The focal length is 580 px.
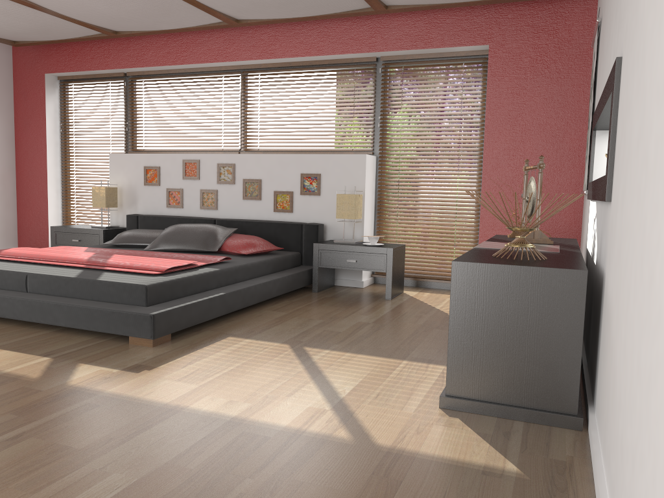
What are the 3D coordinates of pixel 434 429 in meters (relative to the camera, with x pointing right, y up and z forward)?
(0.38, -0.67, 2.14)

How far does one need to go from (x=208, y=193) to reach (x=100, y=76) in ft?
6.74

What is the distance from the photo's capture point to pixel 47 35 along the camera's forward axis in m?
5.76

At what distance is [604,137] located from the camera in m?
3.41

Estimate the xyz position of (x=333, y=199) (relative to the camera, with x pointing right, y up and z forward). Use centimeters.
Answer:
(1, 45, 525)

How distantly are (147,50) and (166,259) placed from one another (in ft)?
9.87

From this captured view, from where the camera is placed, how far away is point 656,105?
1177 mm

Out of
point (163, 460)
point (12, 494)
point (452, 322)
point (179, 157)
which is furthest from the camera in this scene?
point (179, 157)

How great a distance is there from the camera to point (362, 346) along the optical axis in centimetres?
325

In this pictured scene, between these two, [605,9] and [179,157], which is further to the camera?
[179,157]

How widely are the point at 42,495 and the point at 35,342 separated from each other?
5.73 feet

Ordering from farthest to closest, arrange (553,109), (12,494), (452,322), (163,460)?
(553,109)
(452,322)
(163,460)
(12,494)

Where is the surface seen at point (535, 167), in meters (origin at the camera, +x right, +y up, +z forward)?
(1.18, 0.47, 3.32)

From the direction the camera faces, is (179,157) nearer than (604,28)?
No

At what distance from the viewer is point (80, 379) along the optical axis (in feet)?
8.48

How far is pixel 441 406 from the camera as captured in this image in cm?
235

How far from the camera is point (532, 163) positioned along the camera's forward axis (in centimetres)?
470

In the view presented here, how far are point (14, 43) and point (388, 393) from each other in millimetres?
5998

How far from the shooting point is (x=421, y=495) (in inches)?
65.9

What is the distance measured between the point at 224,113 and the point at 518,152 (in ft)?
9.86

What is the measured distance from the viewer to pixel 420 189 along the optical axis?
5.23m

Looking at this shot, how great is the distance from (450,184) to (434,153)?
0.32 meters

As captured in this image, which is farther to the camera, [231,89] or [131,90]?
[131,90]
